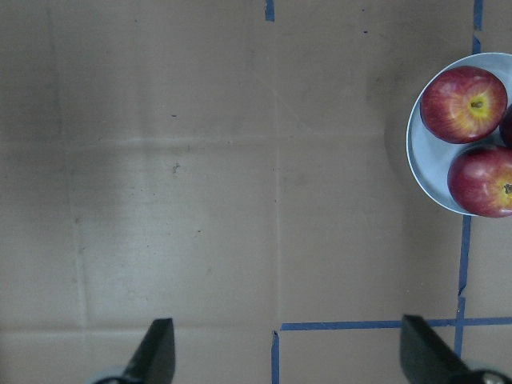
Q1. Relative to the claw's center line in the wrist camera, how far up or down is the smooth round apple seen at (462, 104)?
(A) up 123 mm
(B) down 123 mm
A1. A

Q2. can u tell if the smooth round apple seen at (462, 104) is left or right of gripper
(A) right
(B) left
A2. A

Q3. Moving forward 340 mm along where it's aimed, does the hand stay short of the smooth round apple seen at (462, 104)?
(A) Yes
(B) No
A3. B

